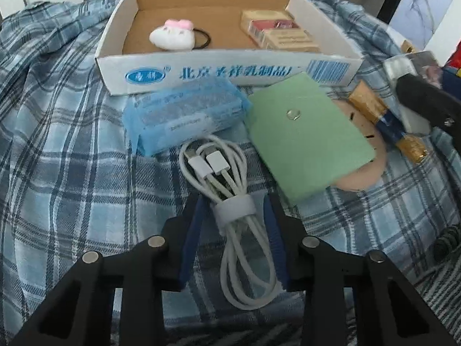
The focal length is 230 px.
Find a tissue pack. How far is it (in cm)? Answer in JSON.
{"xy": [160, 120], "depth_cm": 12.8}
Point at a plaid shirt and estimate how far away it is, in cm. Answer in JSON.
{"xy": [44, 180], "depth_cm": 12.0}
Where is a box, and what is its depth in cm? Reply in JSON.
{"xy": [132, 66], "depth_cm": 14.8}
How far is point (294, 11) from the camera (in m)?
0.289
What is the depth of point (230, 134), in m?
0.165
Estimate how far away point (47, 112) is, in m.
0.153
